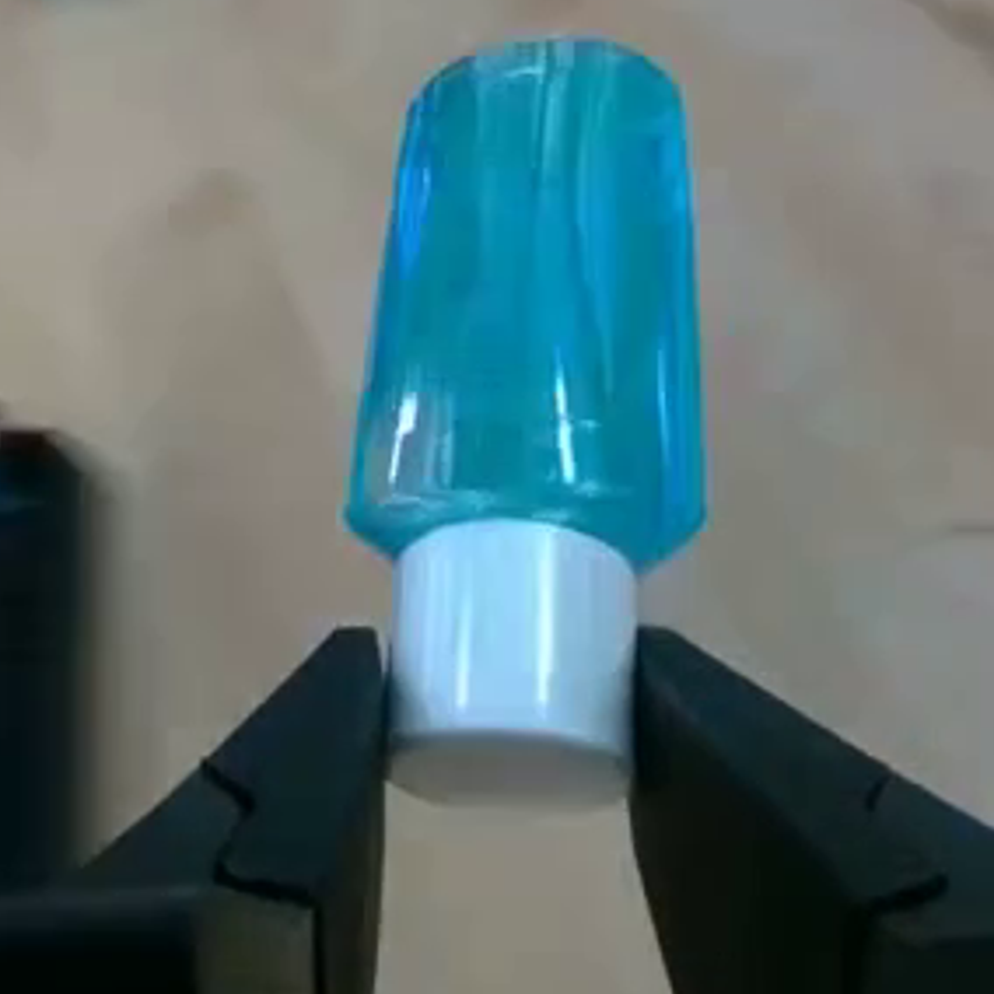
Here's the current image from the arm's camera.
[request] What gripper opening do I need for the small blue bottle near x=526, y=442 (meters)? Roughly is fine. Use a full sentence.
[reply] The small blue bottle near x=526, y=442 is approximately 0.03 m in width.
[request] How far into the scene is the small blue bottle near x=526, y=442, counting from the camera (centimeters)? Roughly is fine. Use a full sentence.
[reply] From the lens, the small blue bottle near x=526, y=442 is about 11 cm away.
